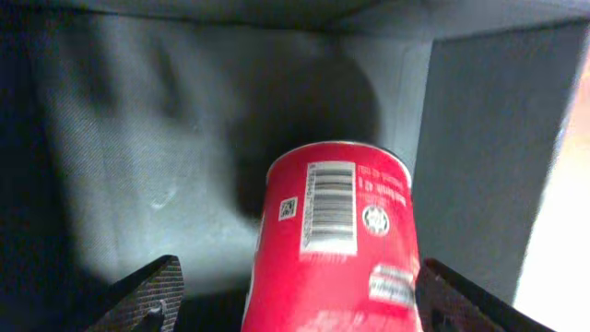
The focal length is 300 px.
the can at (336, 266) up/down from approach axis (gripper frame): 0.4 cm up
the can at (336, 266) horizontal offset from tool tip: 1.3 cm to the right
